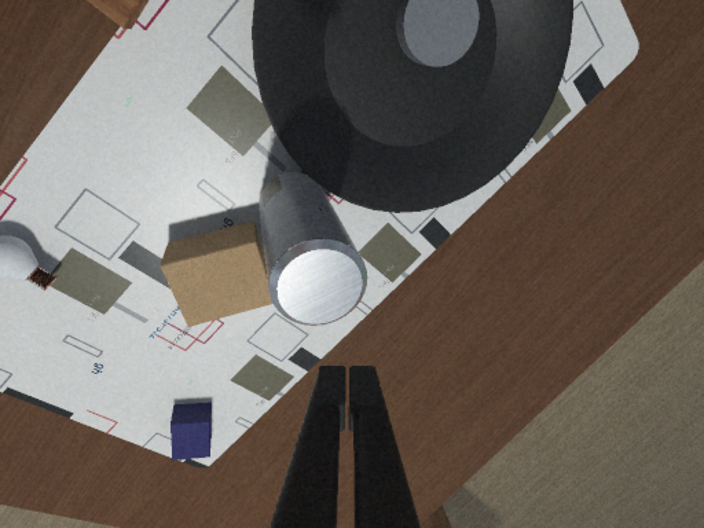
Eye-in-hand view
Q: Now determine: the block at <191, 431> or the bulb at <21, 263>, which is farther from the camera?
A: the block
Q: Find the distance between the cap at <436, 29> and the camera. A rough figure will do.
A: approximately 28 centimeters
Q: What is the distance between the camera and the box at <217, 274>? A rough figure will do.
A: approximately 31 centimeters
